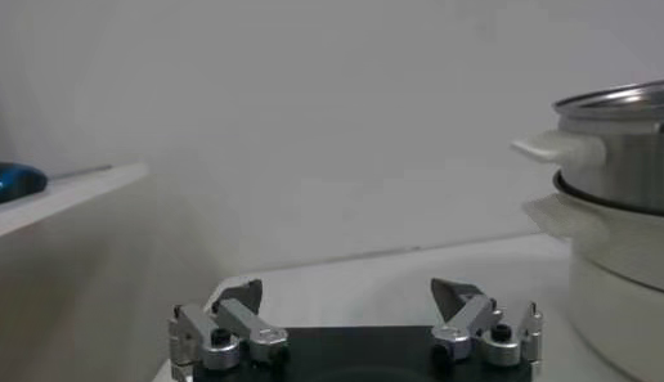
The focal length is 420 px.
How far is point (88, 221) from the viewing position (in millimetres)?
688

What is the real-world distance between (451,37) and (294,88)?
240 millimetres

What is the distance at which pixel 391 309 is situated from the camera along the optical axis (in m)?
0.508

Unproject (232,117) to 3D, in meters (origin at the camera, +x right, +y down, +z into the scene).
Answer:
(-0.154, -0.113, 0.647)

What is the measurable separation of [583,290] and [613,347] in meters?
0.051

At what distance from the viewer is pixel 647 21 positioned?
592 millimetres

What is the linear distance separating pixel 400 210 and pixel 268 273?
0.773 ft

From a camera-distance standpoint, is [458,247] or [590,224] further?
[458,247]

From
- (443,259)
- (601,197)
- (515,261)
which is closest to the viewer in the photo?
(601,197)

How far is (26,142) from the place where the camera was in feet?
2.186

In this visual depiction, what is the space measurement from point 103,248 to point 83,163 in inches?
5.67

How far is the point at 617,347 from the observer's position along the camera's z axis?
1.108 ft

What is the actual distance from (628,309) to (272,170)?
1.587 feet

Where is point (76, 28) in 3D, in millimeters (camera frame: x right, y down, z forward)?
(-387, -245, 626)

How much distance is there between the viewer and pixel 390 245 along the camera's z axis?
0.685 metres

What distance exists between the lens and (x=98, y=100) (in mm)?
648

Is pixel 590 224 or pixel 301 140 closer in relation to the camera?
pixel 590 224

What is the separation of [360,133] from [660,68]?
1.437 feet

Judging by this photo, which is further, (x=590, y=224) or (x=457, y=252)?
(x=457, y=252)

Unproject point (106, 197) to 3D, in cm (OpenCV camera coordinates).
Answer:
(-36.7, 1.0, 67.8)

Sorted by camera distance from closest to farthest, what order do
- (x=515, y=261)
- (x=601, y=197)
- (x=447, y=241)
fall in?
(x=601, y=197)
(x=515, y=261)
(x=447, y=241)

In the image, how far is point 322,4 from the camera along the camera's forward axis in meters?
0.608

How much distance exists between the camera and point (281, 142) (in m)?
0.653
